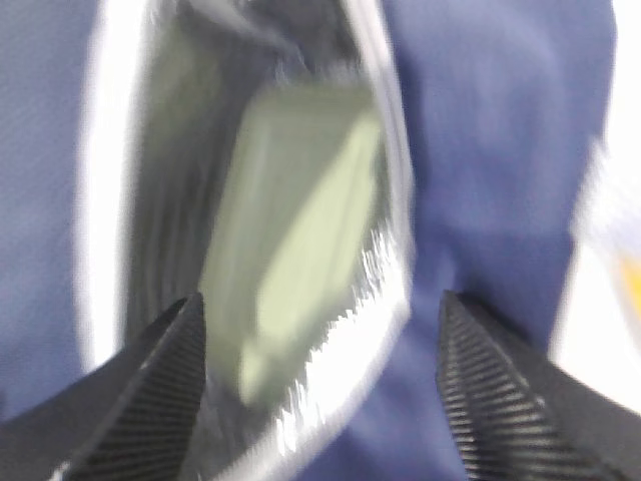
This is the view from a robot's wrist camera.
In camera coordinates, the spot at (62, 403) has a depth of 74 mm.
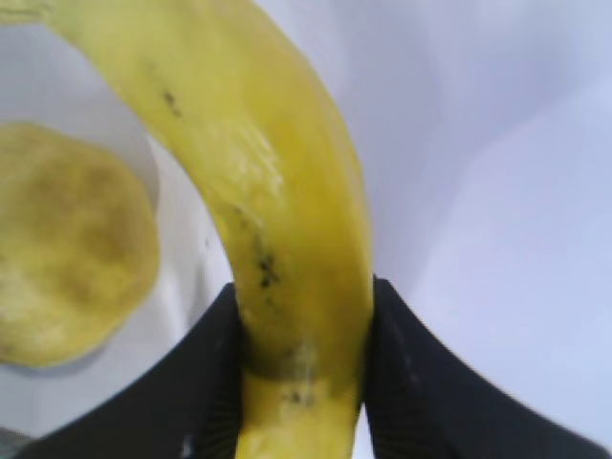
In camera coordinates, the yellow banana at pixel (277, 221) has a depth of 86 mm.
